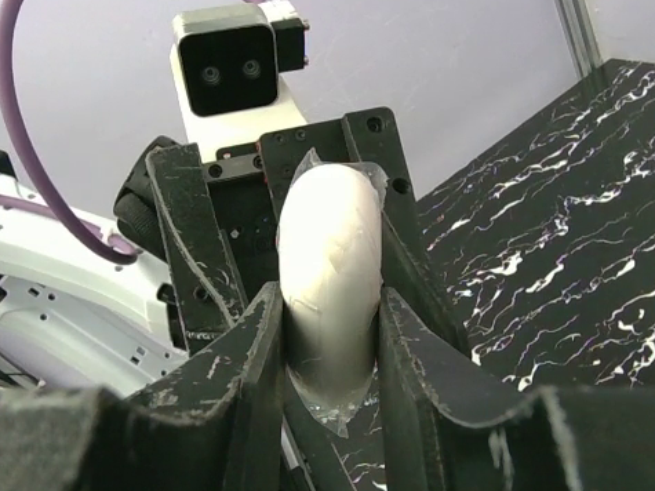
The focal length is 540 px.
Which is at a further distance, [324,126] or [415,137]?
[415,137]

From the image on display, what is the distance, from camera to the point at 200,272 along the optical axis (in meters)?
0.194

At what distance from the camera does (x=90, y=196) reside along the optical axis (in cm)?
74.1

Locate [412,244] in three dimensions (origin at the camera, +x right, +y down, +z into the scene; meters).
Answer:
(0.031, 0.000, 0.197)

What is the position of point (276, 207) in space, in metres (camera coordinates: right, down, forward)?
(-0.022, -0.016, 0.230)

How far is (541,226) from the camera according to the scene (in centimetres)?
67.2

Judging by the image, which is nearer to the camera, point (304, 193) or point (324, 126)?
point (304, 193)

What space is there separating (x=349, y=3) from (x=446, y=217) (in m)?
0.333

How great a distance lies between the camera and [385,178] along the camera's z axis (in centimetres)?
21.5

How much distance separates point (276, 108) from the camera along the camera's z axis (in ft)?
0.847

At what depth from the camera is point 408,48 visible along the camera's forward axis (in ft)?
2.616

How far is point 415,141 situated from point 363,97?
0.119 meters

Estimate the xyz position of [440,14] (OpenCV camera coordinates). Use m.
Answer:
(0.169, -0.346, 0.792)

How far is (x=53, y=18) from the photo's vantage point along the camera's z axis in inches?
25.23

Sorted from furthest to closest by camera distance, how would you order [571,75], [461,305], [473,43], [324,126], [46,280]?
[571,75] → [473,43] → [461,305] → [46,280] → [324,126]

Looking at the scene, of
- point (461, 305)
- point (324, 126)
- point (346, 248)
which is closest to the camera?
point (346, 248)

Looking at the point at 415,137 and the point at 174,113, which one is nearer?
the point at 174,113

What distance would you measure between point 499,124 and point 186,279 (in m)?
0.782

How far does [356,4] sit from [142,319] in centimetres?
56.4

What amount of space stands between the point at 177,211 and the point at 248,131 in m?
0.064

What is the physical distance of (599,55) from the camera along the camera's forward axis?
2.901ft

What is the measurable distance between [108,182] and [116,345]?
0.332 meters

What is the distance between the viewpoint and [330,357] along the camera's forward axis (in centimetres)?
12.7
